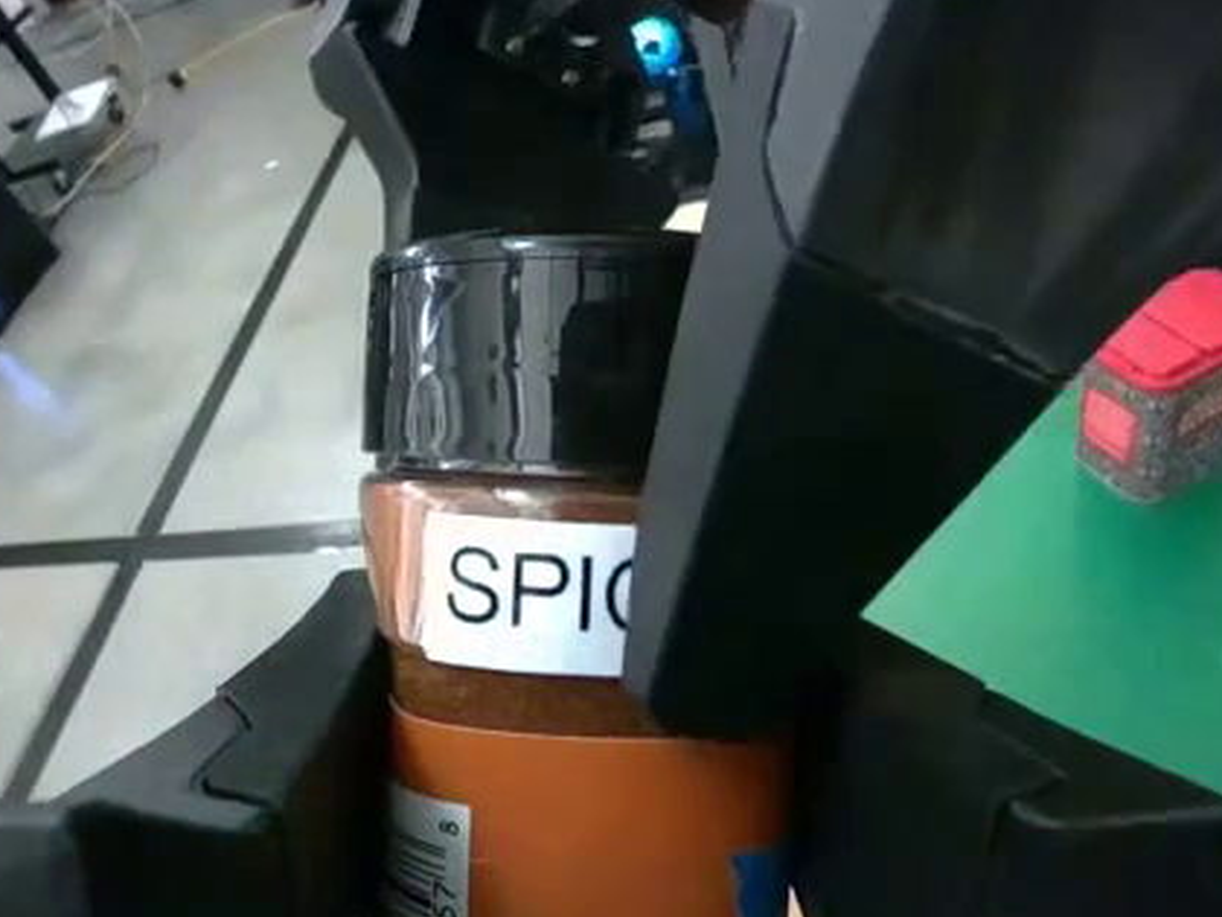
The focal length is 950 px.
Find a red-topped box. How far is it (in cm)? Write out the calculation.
Location: (1176, 379)
Edges: (1141, 499), (1214, 269)
Span in pixels = √((1214 - 1141)² + (499 - 269)²) = 241 px
Actual span ≈ 10.3 cm
Depth = focal length · actual span / span in pixels = 950 · 10.3 / 241 = 40.6 cm
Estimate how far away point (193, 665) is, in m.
1.811
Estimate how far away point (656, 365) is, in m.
0.078
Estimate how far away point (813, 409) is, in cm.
6.2
